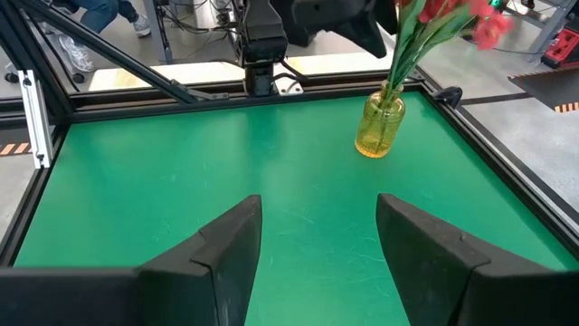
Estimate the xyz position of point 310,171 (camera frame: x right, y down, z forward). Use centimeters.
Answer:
(3.8, 1.7, 49.4)

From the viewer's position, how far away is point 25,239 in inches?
14.91

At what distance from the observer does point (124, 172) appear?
0.468 meters

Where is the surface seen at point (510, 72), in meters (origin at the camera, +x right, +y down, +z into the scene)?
(1.955, -0.775, 2.558)

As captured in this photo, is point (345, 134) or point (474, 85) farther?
point (474, 85)

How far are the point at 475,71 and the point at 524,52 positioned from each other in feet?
2.314

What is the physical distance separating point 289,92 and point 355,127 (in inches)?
6.17

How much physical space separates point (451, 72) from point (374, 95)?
2453 mm

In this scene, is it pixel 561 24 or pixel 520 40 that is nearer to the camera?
pixel 561 24

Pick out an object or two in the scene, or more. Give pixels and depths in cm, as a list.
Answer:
- yellow vase [378, 127]: 48.4 cm

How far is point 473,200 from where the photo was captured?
47.2 cm

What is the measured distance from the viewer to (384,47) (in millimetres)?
350

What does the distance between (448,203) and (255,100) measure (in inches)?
15.65

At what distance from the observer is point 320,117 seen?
0.597 metres

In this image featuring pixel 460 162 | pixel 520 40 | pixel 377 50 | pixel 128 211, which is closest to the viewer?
pixel 377 50

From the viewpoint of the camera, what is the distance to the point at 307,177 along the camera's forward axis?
485mm

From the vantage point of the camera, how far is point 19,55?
1.439ft

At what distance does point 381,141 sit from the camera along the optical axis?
50.3cm
